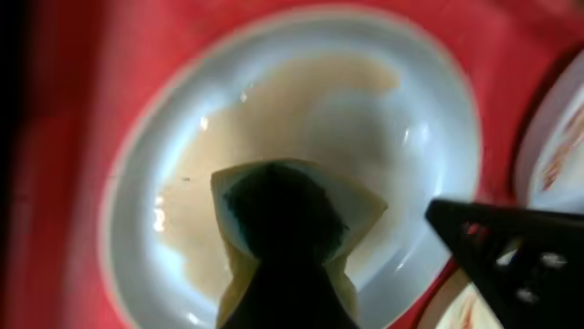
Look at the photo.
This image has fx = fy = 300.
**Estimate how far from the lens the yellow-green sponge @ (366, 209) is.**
around 16.3 cm

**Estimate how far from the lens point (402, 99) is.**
around 14.6 cm

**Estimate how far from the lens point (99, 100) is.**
around 9.9 cm

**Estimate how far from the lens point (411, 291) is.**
around 20.8 cm

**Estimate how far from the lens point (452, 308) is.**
around 22.2 cm

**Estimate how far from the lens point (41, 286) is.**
around 11.4 cm

